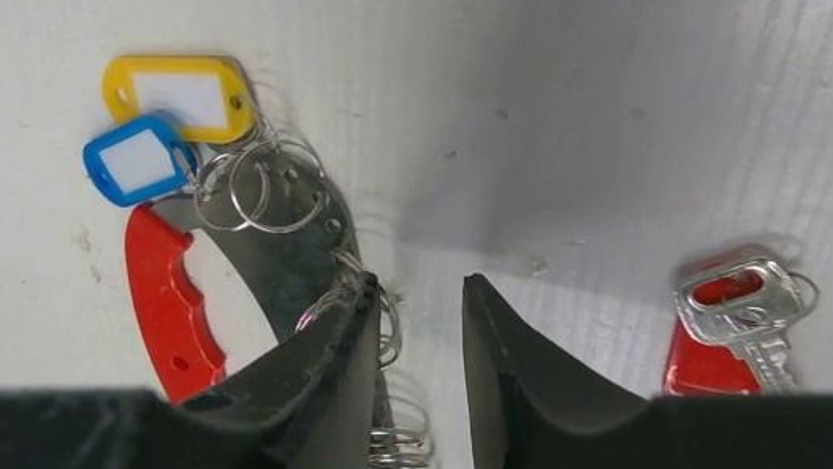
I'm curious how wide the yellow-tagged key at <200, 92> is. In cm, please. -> 2.0cm
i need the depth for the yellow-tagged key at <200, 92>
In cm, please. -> 16.2cm
